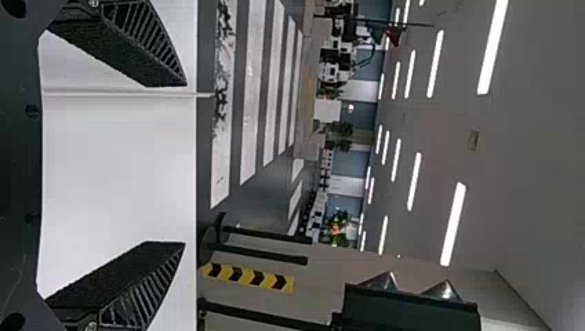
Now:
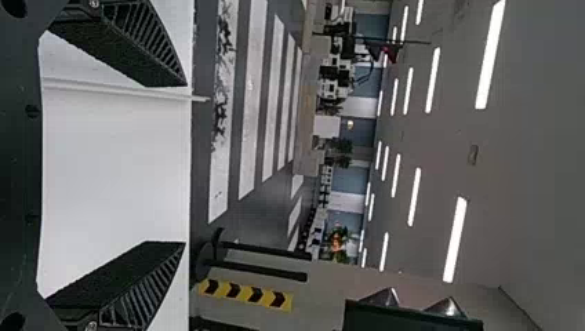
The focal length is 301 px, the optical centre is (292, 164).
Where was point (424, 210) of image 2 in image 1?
[423, 195]
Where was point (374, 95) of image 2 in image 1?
[375, 78]
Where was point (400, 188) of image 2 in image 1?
[400, 172]
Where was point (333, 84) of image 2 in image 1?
[334, 68]
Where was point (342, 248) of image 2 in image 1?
[342, 232]
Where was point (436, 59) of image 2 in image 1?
[439, 43]
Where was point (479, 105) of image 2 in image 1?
[481, 90]
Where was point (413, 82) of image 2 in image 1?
[415, 65]
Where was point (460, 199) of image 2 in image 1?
[459, 185]
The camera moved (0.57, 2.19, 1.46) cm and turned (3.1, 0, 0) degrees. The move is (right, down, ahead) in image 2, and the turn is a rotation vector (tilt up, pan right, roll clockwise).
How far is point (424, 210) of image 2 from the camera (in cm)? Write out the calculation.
Match in image 1: (423, 195)
Lens distortion: small
Corrected for the turn = (423, 195) rotated by (-3.1, 0, 0) degrees = (424, 212)
Disparity in y = 212 - 210 = 2 px, too small to triangulate
Depth by eye ≈ 550.9 cm
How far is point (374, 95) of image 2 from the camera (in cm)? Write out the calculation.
Match in image 1: (375, 78)
Lens distortion: small
Corrected for the turn = (375, 78) rotated by (-3.1, 0, 0) degrees = (374, 95)
Disparity in x = 374 - 374 = 0 px, too small to triangulate
Depth by eye ≈ 1408.5 cm
